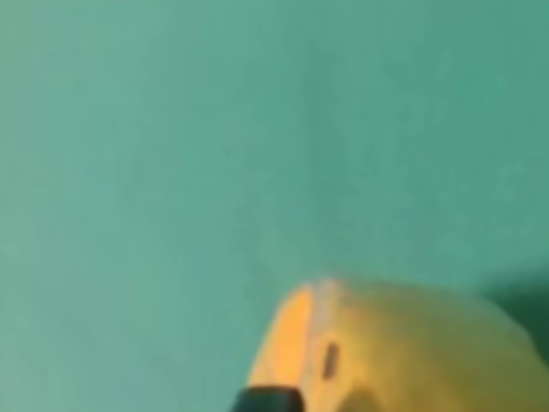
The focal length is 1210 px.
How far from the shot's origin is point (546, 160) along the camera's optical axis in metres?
0.199

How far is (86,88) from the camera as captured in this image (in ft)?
0.984

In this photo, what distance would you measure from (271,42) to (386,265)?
0.167 ft

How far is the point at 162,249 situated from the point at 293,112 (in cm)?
6.3

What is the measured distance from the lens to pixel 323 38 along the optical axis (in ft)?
0.765

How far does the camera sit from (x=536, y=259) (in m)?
0.206

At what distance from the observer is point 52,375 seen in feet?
1.139

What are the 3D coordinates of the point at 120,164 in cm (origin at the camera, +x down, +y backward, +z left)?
(-1.0, -29.7, 3.7)

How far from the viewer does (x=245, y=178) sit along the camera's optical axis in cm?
26.2

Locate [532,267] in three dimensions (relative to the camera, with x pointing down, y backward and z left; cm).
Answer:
(1.1, -20.8, -4.4)

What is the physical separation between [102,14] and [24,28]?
0.035 meters

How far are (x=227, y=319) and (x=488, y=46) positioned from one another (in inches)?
4.10

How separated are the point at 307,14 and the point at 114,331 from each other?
0.117 metres

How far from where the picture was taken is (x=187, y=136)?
0.898ft

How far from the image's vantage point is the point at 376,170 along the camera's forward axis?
0.757 feet

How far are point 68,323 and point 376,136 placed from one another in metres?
0.135

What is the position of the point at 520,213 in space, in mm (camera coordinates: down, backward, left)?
(2, -206, -42)

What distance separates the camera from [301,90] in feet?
0.791
